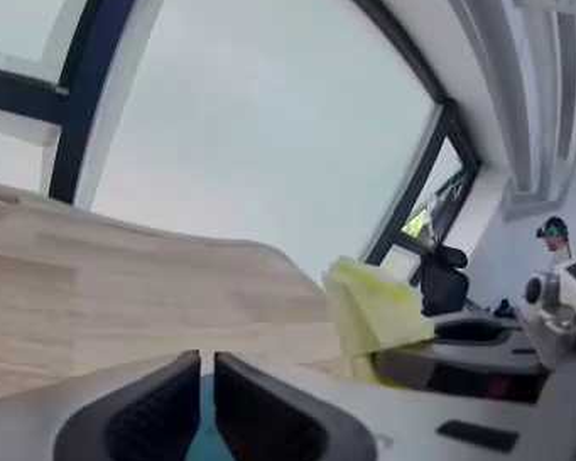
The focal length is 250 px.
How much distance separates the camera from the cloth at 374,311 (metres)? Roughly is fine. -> Estimated at 0.17m.
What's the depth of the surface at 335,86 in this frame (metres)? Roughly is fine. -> Roughly 1.03m from the viewpoint.
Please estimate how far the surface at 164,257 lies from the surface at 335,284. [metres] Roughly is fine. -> Somewhere around 0.30m.
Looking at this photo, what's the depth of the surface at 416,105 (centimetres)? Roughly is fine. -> It's 138cm away.
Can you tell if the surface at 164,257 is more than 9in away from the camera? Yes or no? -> yes
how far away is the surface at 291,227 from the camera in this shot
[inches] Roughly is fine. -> About 48in.
